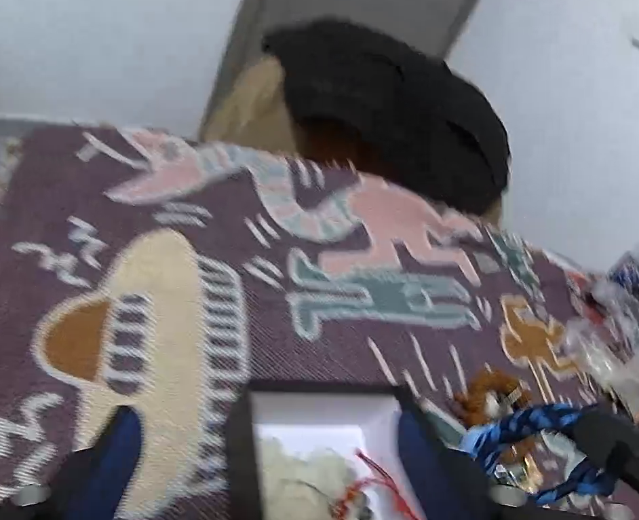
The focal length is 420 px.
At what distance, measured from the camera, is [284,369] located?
28.2 cm

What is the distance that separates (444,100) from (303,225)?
42.0 centimetres

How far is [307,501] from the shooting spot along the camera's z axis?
0.665 feet

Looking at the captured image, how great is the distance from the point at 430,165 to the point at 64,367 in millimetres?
604

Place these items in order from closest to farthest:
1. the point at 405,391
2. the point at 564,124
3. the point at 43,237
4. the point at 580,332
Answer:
1. the point at 405,391
2. the point at 43,237
3. the point at 580,332
4. the point at 564,124

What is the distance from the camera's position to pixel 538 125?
1.179 meters

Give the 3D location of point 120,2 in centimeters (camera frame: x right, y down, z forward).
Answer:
(-67.1, -95.4, 117.1)

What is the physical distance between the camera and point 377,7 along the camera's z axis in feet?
4.663

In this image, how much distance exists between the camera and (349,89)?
1.908 feet

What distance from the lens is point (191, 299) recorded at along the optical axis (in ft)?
0.949

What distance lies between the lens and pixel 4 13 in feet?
3.311

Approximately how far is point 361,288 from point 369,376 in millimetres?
95

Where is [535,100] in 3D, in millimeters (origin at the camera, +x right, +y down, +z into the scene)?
(729, -537, 1190)

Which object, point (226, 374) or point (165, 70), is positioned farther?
point (165, 70)

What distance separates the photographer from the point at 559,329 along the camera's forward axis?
0.508 metres

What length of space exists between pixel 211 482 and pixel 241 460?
3.8 cm

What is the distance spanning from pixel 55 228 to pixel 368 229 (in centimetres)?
31.3

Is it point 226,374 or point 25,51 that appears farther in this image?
point 25,51

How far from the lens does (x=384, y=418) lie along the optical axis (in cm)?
24.5

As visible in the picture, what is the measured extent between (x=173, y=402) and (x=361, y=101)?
507 millimetres

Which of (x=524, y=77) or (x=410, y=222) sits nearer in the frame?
(x=410, y=222)

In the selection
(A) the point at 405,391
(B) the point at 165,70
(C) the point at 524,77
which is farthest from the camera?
(B) the point at 165,70

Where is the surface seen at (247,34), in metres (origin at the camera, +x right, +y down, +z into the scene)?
(-0.245, -0.856, 1.400)
